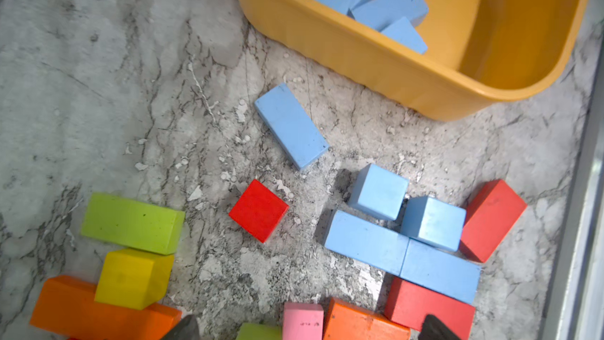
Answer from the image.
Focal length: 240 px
To get to the green bar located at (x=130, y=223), must the yellow tray located at (x=498, y=30) move right or left in the picture? left
Seen in this image, does the yellow cube located at (x=135, y=272) lie right or left of the gripper? left
Based on this camera view, which vertical direction (up or down) moves the gripper away from the yellow tray located at (x=498, y=30)? down
To close up the space between the gripper and the red cube located at (x=259, y=211), which way should the gripper move sideways? left
In the image, to move the red cube located at (x=259, y=211) to the yellow tray located at (x=498, y=30), is the direction down or up? up
The yellow cube located at (x=135, y=272) remains still. In the picture, must the yellow tray located at (x=498, y=30) travel down or up to get to it? down
